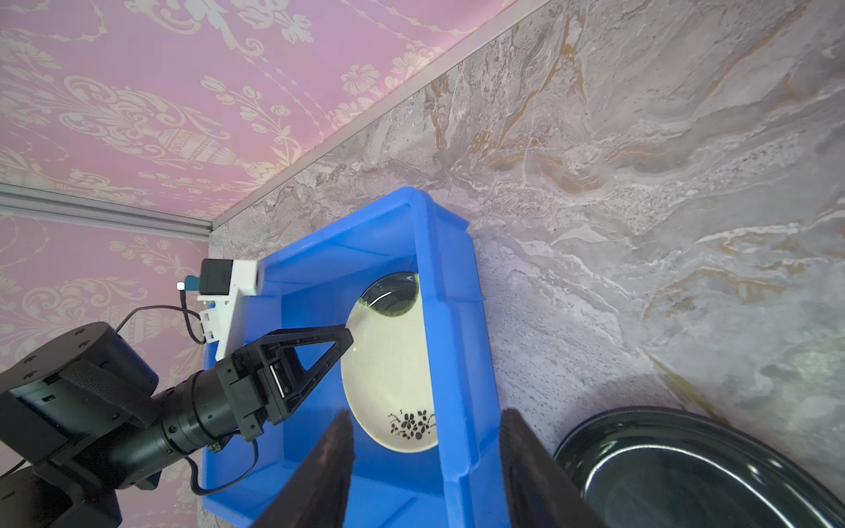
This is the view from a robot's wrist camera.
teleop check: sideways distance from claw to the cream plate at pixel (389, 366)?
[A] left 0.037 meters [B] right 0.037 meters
[A]
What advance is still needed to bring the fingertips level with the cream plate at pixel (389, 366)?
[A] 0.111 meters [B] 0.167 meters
[B]
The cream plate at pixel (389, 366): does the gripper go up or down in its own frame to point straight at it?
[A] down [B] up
[A]
